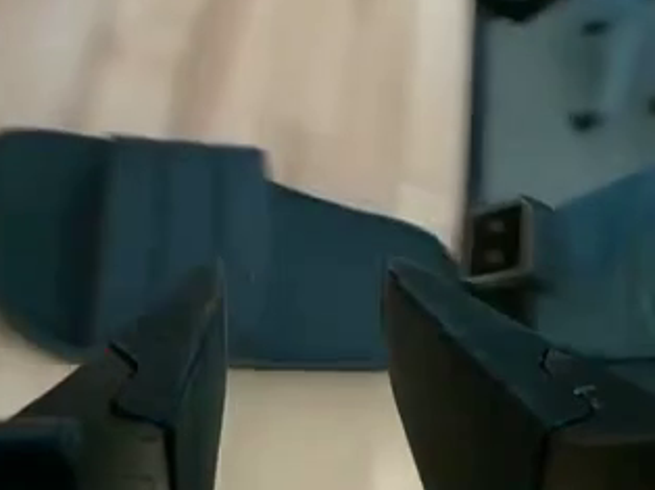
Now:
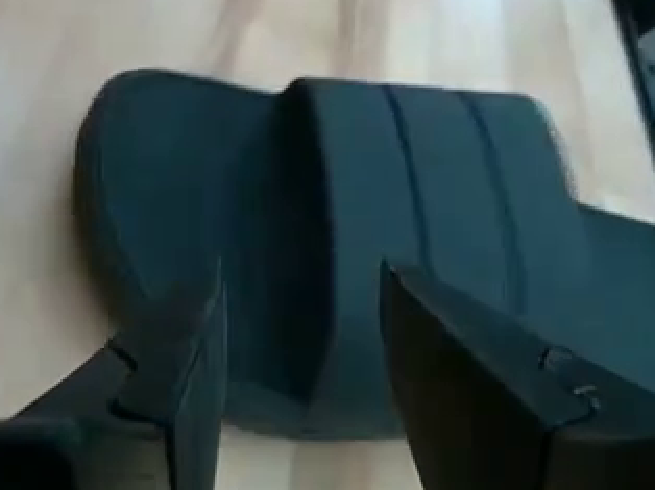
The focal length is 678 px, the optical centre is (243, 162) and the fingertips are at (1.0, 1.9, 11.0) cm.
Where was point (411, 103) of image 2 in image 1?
[175, 158]
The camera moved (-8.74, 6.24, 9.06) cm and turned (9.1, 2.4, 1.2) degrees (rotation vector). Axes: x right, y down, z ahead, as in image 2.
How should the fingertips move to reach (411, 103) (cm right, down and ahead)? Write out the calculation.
In image 1: (175, 158)
Lens distortion: small
With the camera's turn undone = (175, 158) rotated by (-9.1, -2.4, -1.2) degrees = (146, 269)
Shift in x = 146 - 411 = -265 px
Pixels from centre = 146 - 243 = -97 px
Depth = (focal length × move right - pixels from centre × move ahead) / shift = (678 × (-8.74) - (-97) × 9.06) / (-265) = (-5925.72 - (-878.82)) / (-265) = -5046.9 / (-265) = 19.0 cm
Right of the camera = (x - centre x) × depth / focal length = (411 - 243) × 19.0 / 678 = 4.7 cm
Down from the camera = (y - centre y) × depth / focal length = (103 - 162) × 19.0 / 678 = -1.7 cm
Offset = (right, down, depth) - fingertips = (4.7, -1.7, 19.0) - (1.0, 1.9, 11.0) = (3.7, -3.6, 8.0) cm
Between the fingers? no
